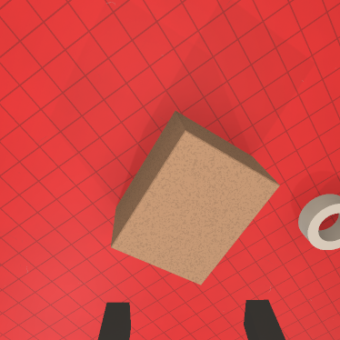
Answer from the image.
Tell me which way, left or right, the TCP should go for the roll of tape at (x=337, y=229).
Right
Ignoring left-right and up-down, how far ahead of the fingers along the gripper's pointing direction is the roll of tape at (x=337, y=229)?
0.149 m
